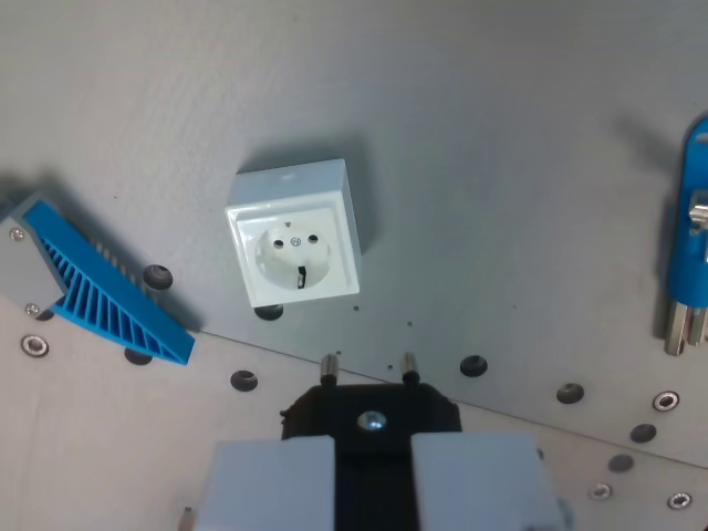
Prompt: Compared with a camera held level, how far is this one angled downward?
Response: 61 deg

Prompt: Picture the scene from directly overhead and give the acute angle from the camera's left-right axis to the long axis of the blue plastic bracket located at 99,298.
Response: 51 deg

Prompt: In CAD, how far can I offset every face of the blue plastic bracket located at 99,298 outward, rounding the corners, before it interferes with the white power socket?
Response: 2.6 in

